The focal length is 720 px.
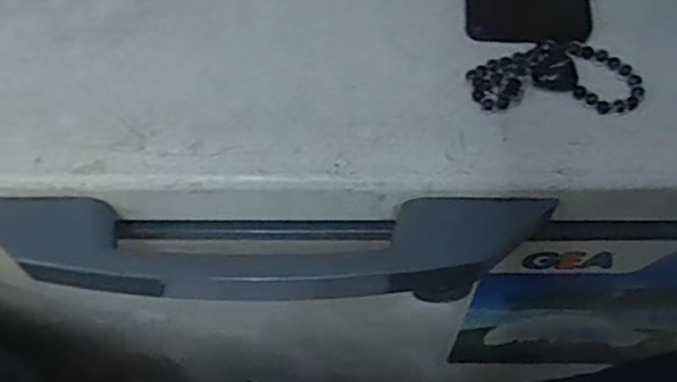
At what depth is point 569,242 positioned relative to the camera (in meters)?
0.470

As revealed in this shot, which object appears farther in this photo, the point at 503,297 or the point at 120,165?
the point at 503,297

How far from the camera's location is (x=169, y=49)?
0.454 meters

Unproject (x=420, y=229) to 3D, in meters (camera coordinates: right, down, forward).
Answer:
(0.052, 0.024, 0.456)

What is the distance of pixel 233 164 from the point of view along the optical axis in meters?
0.414

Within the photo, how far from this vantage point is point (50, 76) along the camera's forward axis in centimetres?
44.2

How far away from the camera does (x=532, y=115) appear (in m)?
0.428

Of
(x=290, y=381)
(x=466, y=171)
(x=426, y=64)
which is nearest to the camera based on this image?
(x=466, y=171)

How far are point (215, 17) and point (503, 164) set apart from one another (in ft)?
0.683

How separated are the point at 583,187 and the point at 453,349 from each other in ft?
0.956

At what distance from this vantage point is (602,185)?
1.356ft

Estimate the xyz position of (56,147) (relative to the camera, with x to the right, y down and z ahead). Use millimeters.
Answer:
(-165, -26, 421)

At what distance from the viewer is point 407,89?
44.4 centimetres

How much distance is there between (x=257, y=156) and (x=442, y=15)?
15.4 cm

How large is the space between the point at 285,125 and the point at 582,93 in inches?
7.06

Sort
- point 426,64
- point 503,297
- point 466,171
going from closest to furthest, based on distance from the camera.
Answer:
1. point 466,171
2. point 426,64
3. point 503,297

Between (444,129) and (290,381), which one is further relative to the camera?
(290,381)

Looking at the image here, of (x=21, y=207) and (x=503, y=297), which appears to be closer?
(x=21, y=207)

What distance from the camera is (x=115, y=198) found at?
1.386 ft

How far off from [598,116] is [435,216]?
0.372 ft

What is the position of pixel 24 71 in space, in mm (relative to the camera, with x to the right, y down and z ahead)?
(-194, -74, 445)

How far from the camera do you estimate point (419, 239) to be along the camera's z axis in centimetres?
46.6
